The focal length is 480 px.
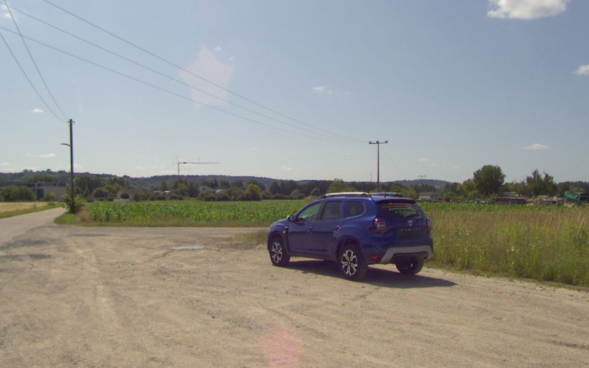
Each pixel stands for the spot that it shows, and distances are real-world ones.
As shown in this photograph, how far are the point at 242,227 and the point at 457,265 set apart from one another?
13283 mm

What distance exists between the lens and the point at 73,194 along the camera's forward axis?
4244 cm

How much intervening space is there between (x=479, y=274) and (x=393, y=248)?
215 cm

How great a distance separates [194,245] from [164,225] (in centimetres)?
881

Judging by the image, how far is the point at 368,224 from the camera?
356 inches

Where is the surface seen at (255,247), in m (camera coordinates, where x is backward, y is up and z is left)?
(-14.13, -1.81, 1.17)

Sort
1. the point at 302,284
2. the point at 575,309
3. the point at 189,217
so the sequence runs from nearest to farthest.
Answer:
the point at 575,309 < the point at 302,284 < the point at 189,217

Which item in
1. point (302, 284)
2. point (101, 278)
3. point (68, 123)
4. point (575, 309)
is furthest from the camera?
point (68, 123)

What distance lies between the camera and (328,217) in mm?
10079

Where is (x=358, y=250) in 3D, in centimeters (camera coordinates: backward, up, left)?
(-927, -123, -121)

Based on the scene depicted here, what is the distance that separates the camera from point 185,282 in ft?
27.9

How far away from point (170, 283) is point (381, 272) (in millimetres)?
4246

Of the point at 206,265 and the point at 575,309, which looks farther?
the point at 206,265

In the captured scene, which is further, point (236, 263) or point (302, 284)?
point (236, 263)

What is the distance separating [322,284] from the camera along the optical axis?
8.40 m

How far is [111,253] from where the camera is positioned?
12592 mm

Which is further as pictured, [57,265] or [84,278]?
[57,265]

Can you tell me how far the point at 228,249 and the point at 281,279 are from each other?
537 centimetres

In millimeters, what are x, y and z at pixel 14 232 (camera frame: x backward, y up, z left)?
(-18819, -1899, 11388)

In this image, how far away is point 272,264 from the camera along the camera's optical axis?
11.2 m

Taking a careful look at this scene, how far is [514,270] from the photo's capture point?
10.4 m

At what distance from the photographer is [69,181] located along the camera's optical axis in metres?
42.2

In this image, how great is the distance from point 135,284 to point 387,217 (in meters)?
4.76
